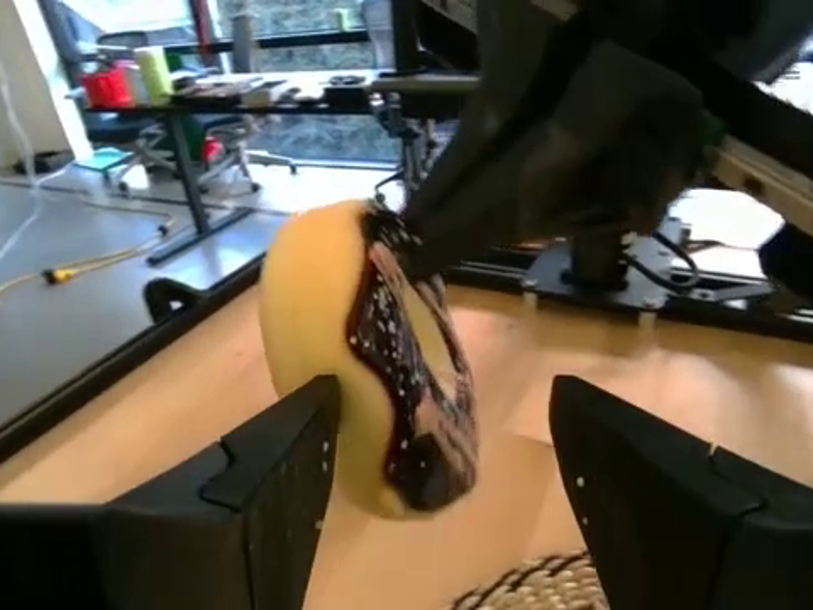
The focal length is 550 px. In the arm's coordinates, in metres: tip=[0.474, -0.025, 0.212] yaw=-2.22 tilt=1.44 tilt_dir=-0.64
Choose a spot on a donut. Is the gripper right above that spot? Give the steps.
Donut: pixel (365, 363)
Going straight down, the gripper lands: below the picture
Error right in the picture: about -0.014 m
Error up in the picture: about 0.012 m
Picture right, in the arm's axes = (cos(yaw), sin(yaw)) = (cos(-2.22), sin(-2.22)) = (-0.605, -0.797)
Picture up, in the arm's axes = (-sin(yaw), cos(yaw)) = (0.797, -0.605)
Move = error right * picture right + error up * picture up = -0.014 * (-0.605, -0.797) + 0.012 * (0.797, -0.605) = (0.018, 0.004) m
Goal = tip + move = (0.474, -0.025) + (0.018, 0.004) = (0.492, -0.021) m
Length of the move = sqrt(0.018^2 + 0.004^2) = 0.018 m
Lined up (within 0.02 m)? 0.018 < 0.02, so yes
